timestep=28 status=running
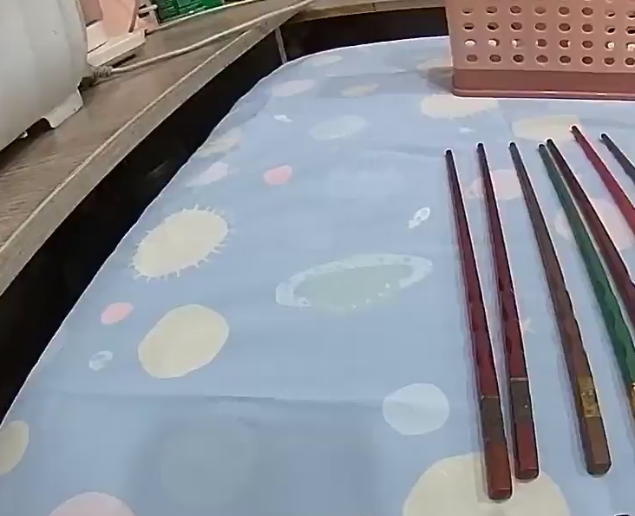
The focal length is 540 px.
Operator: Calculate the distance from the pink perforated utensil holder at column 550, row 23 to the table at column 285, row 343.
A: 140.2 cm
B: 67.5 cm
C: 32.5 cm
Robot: C
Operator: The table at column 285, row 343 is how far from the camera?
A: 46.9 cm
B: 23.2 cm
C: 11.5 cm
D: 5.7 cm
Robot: B
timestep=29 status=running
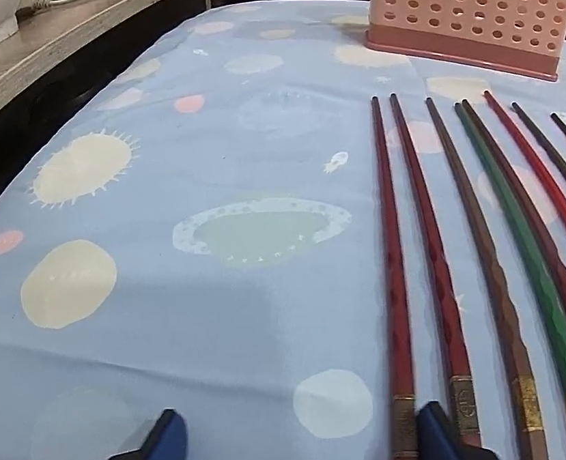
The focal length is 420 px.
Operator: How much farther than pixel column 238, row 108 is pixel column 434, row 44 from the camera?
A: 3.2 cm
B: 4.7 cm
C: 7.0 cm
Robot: C
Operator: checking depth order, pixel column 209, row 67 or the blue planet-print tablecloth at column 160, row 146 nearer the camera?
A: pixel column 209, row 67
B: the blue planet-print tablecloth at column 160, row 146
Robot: B
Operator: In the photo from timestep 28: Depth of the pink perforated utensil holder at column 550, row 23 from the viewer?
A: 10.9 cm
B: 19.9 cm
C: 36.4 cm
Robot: C
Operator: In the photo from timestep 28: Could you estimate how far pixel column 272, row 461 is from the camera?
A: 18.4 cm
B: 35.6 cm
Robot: A
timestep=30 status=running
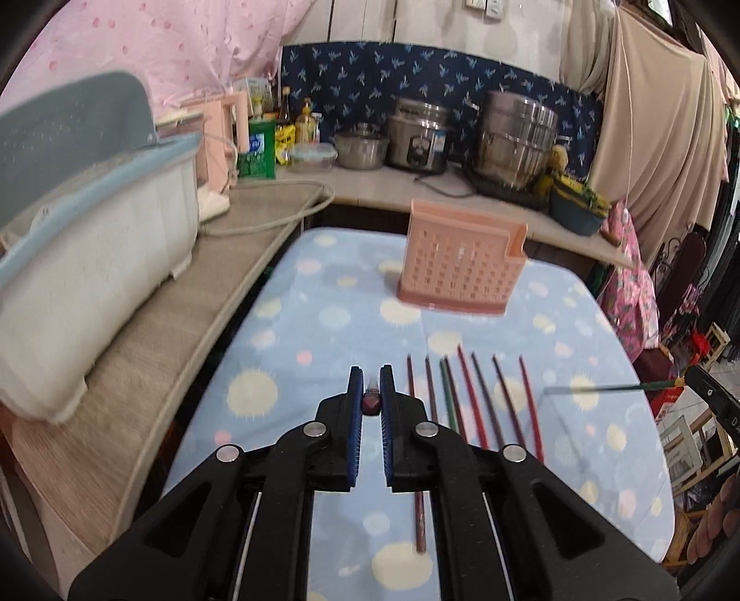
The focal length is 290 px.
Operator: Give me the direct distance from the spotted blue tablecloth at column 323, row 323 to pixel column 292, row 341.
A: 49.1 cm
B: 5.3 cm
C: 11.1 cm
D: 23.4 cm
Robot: B
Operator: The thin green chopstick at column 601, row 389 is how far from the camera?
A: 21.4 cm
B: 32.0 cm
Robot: B
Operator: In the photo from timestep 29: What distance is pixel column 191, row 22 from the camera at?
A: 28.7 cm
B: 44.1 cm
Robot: B
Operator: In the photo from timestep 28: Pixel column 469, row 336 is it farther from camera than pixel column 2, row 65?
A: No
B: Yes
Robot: A
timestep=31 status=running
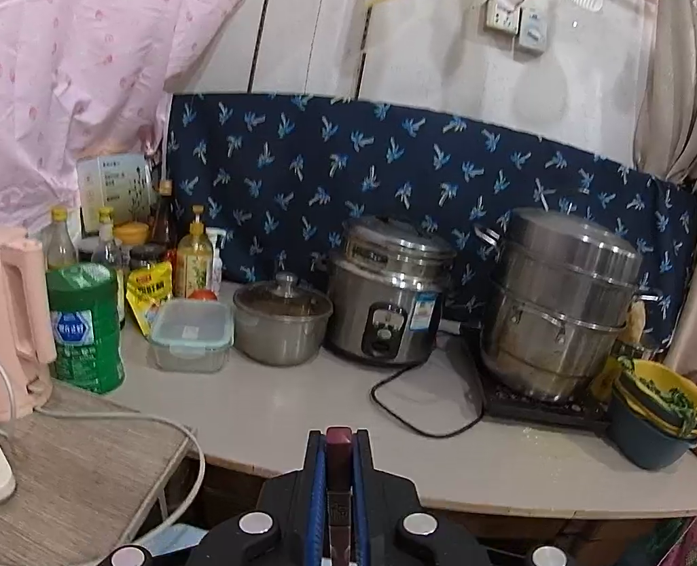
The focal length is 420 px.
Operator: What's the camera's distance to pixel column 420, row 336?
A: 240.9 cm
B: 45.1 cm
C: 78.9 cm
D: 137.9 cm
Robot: C
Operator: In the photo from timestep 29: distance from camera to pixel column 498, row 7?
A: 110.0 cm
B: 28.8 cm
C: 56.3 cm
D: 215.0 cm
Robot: B
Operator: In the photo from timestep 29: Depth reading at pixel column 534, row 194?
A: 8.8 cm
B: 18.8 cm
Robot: B
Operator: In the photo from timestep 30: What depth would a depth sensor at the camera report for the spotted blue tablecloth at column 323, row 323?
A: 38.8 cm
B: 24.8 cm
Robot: A
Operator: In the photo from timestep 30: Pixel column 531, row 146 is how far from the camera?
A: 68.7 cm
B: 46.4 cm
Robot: A
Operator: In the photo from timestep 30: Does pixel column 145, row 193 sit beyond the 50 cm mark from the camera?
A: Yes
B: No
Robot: B
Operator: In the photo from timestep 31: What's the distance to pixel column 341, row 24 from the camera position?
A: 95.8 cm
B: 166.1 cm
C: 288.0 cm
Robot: A
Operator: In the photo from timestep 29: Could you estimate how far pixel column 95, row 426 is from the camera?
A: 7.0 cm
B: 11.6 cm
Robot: B
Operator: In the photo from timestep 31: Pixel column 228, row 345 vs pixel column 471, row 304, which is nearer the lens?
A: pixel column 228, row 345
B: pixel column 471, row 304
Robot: A
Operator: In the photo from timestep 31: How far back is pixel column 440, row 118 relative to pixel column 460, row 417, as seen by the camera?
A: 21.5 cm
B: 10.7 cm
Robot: A
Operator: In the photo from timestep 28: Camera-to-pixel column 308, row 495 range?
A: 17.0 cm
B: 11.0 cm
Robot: A
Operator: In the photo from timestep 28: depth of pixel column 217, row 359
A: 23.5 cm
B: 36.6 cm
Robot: A
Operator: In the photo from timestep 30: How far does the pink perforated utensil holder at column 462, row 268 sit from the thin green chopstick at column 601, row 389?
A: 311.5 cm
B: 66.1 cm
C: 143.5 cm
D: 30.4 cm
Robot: D
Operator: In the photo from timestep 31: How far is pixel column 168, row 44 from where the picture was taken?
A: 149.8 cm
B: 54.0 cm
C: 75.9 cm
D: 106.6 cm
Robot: C
